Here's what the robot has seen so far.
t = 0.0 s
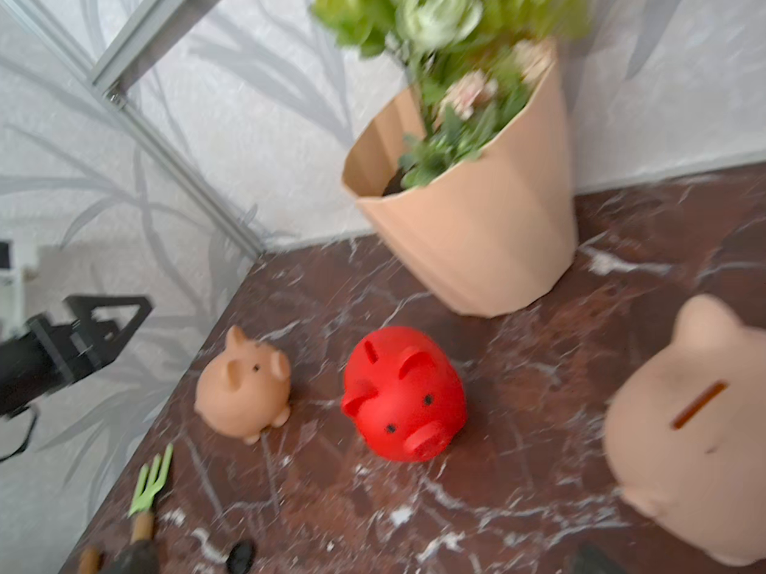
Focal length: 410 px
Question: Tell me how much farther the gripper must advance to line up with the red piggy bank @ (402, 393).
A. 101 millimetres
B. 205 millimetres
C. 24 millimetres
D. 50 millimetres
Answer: B

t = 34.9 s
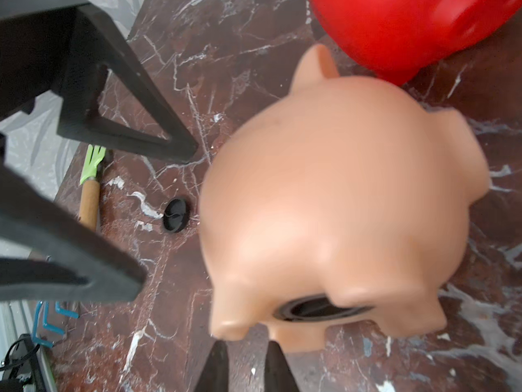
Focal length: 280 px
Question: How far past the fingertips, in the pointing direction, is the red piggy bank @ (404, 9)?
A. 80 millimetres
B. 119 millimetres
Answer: A

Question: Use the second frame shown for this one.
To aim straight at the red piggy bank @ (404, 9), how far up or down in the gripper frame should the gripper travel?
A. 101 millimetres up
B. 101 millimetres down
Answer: A

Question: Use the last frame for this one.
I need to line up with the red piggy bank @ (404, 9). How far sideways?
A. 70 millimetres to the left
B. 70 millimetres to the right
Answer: B

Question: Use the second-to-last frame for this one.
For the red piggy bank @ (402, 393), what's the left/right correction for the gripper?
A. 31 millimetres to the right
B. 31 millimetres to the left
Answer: A

